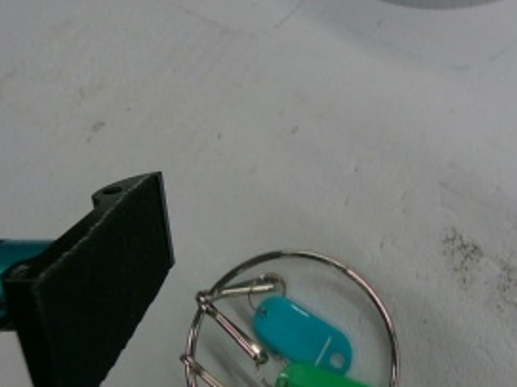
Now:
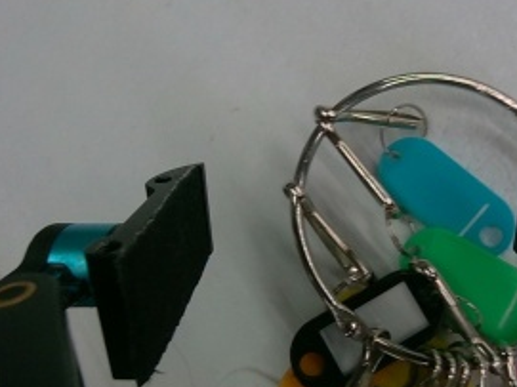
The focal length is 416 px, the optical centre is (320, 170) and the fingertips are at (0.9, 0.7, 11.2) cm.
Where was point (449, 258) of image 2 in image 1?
[309, 385]
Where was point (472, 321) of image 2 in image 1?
out of view
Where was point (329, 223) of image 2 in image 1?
[216, 377]
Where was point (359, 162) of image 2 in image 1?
[232, 327]
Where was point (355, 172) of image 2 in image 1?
[231, 335]
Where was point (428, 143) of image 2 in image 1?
[285, 298]
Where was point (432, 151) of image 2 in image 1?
[288, 304]
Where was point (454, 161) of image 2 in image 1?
[306, 307]
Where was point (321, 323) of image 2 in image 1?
out of view
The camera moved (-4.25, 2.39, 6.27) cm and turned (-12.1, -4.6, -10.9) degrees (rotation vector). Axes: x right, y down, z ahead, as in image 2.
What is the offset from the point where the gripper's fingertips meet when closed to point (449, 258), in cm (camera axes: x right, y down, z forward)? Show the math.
In image 1: (309, 385)
Lens distortion: small
Corrected for the turn = (309, 385) rotated by (12.1, 4.6, 10.9) degrees = (313, 281)
Disparity in x = 313 - 449 = -136 px
Pixels from centre = 313 - 320 = -7 px
Depth = (focal length * move right - pixels from centre * move ahead) / disparity = (416 * (-4.25) - (-7) * 6.27) / (-136) = (-1768 - (-43.89)) / (-136) = -1724.11 / (-136) = 12.7 cm
Right of the camera = (x - centre x) * depth / focal length = (449 - 320) * 12.7 / 416 = 3.9 cm
Down from the camera = (y - centre y) * depth / focal length = (258 - 170) * 12.7 / 416 = 2.7 cm
From the fingertips = (right, down, depth) - fingertips = (3.9, 2.7, 12.7) - (0.9, 0.7, 11.2) = (3.0, 2.0, 1.5) cm
Would closing now pinch that exact spot? no
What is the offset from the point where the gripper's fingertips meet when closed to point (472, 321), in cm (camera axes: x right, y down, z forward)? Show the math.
In image 1: out of view, so can't triangulate
Depth by eye: about 11.8 cm
Right of the camera = (x - centre x) * depth / focal length = (472 - 320) * 11.8 / 416 = 4.3 cm
Down from the camera = (y - centre y) * depth / focal length = (321 - 170) * 11.8 / 416 = 4.3 cm
From the fingertips = (right, down, depth) - fingertips = (4.3, 4.3, 11.8) - (0.9, 0.7, 11.2) = (3.4, 3.6, 0.6) cm
Would closing now pinch that exact spot? no
